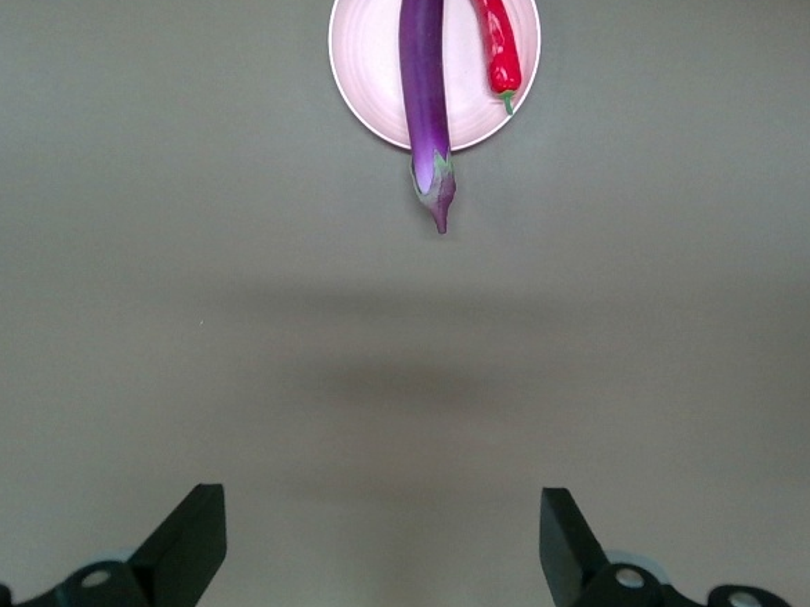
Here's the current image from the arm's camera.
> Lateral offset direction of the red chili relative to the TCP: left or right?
Right
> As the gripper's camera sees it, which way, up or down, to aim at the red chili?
Up
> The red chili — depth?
500 millimetres
